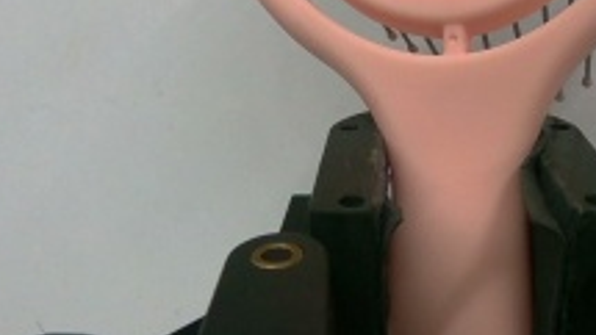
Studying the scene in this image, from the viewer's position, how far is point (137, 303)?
156 millimetres

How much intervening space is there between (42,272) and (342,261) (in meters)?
0.117

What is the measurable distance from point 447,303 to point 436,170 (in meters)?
0.020

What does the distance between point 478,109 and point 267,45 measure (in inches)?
3.85

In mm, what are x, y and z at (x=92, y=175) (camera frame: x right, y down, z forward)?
(-56, 3, 181)

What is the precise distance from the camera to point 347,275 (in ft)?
0.263

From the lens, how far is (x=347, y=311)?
0.082m

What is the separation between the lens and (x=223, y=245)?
0.154 m

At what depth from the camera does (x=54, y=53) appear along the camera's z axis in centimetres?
21.2

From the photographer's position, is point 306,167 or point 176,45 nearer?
point 306,167

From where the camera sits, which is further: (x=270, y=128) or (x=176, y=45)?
(x=176, y=45)

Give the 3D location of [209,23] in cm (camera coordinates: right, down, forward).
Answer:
(-2.6, -4.4, 19.2)

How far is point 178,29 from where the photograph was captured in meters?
0.196

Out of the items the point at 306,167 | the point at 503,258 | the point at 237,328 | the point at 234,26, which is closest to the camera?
the point at 237,328

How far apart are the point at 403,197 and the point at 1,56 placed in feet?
0.573

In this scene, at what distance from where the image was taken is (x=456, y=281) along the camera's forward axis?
0.284ft

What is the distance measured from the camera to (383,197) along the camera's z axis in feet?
0.279

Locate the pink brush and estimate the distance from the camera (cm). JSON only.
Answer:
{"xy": [464, 23], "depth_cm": 9.3}
